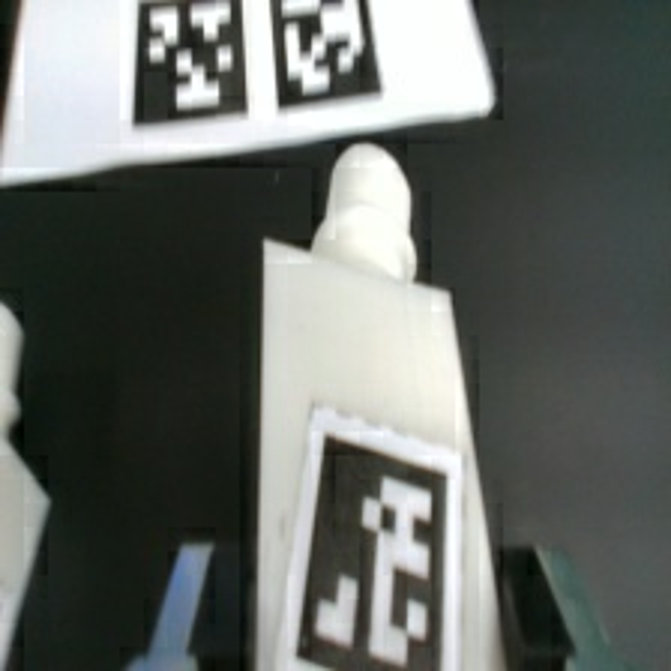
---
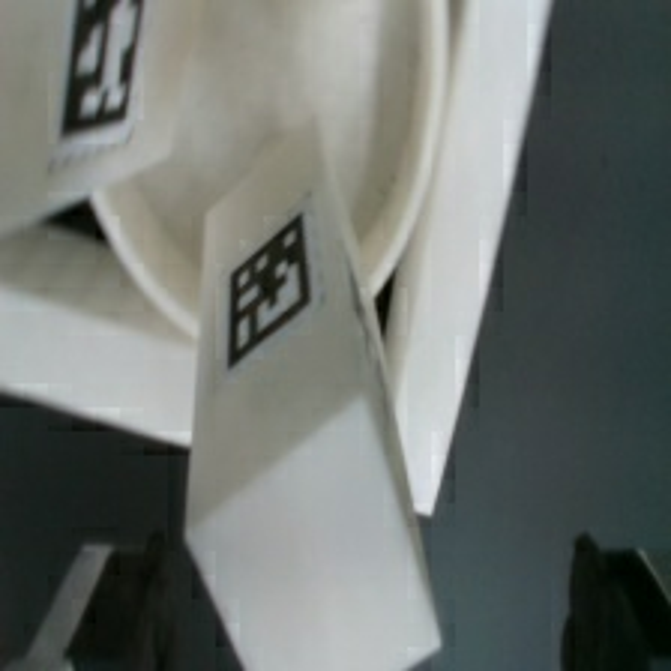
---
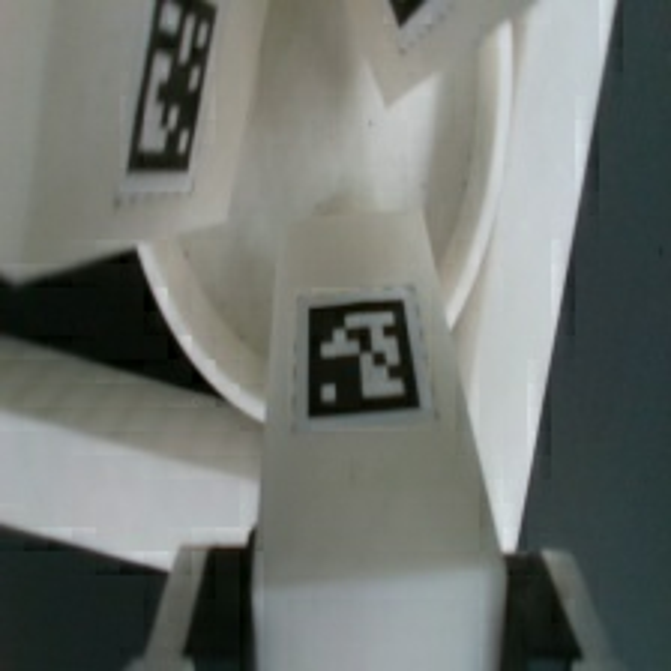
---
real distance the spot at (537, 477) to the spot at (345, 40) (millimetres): 107
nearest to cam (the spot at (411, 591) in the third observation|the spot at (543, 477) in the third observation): spot at (411, 591) in the third observation
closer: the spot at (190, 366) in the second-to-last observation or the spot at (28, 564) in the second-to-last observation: spot at (190, 366) in the second-to-last observation
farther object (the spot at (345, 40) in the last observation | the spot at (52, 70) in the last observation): spot at (345, 40) in the last observation
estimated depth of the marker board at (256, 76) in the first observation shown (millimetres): 217
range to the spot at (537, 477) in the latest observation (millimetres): 168
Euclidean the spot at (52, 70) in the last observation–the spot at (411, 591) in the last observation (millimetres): 61
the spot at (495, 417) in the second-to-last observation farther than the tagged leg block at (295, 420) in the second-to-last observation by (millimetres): 107
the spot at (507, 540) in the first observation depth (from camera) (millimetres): 159
